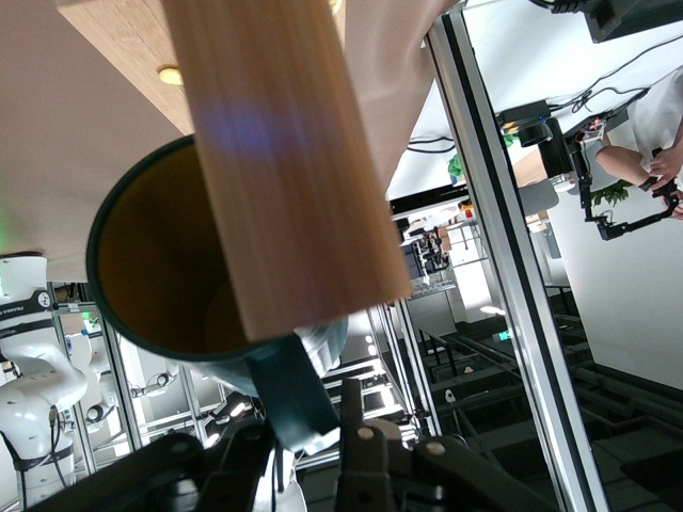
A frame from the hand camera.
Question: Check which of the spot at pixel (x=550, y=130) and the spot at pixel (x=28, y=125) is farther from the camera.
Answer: the spot at pixel (x=550, y=130)

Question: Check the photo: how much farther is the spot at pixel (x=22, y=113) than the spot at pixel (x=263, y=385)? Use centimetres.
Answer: 34.7 centimeters

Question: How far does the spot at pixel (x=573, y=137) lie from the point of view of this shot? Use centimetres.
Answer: 135.1 centimeters

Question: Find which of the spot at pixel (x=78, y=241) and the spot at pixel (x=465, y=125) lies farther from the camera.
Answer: the spot at pixel (x=78, y=241)

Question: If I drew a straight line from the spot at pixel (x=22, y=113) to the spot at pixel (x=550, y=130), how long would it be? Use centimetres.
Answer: 114.5 centimeters

